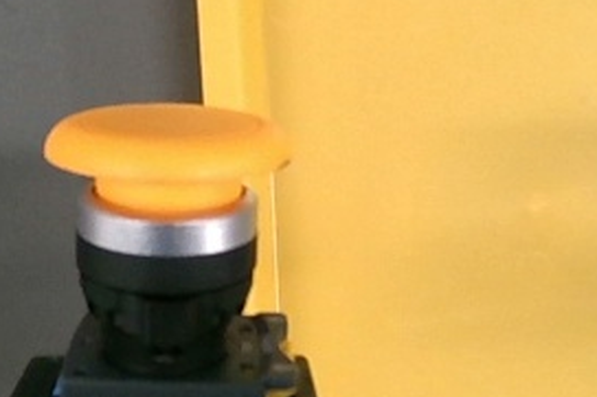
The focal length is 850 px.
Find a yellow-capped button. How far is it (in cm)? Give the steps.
Pixel: (159, 159)
Endpoints: (51, 161), (286, 161)
Size in pixels = 286 - 51 = 235 px
Real size: about 3.7 cm
Depth = focal length * real size / size in pixels = 850 * 3.7 / 235 = 13.4 cm
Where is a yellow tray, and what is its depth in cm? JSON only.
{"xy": [562, 14], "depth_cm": 34.2}
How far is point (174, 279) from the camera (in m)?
0.125
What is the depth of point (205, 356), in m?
0.132
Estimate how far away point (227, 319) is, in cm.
13.3
